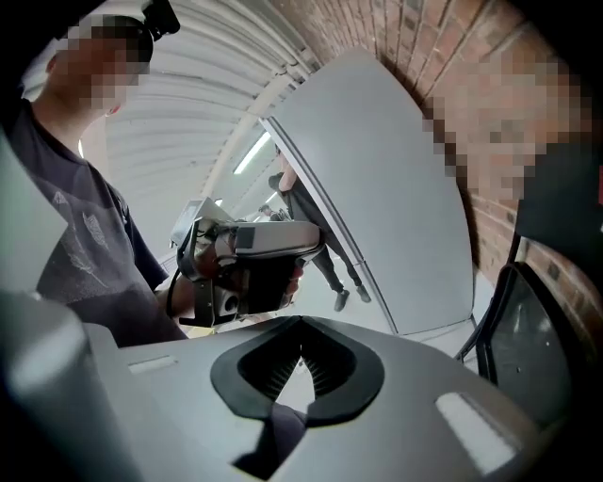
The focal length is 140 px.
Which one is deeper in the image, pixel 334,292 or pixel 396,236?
Farther: pixel 334,292

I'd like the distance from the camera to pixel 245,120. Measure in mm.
Depth: 1790 mm.

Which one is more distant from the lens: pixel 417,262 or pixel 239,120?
Pixel 239,120 is further.

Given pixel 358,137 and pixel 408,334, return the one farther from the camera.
Pixel 408,334 is the farther one.

